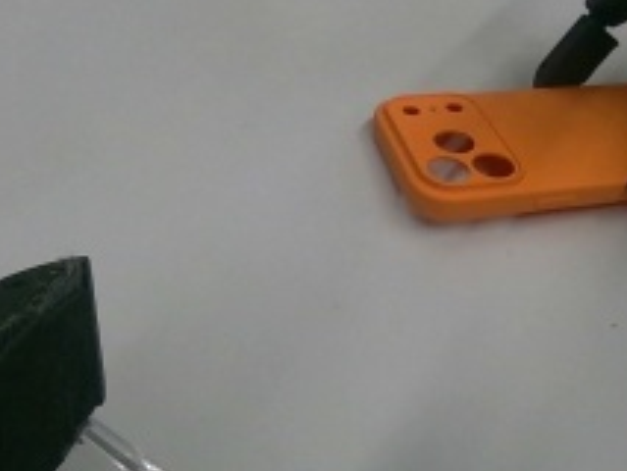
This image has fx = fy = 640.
In this picture, how far from the camera is the point at (604, 239)?
25.1 cm

From this vantage point, how far off is the point at (160, 460)?
17.9 cm

does the point at (434, 125) sit further than 49 cm away from the lens
No

Which one is deeper in the image, the point at (392, 434) or the point at (319, 57)?
The point at (319, 57)

Guess how far the point at (27, 57) is from the lens.
30.8 cm

The point at (107, 51) — depth?
31.5 cm

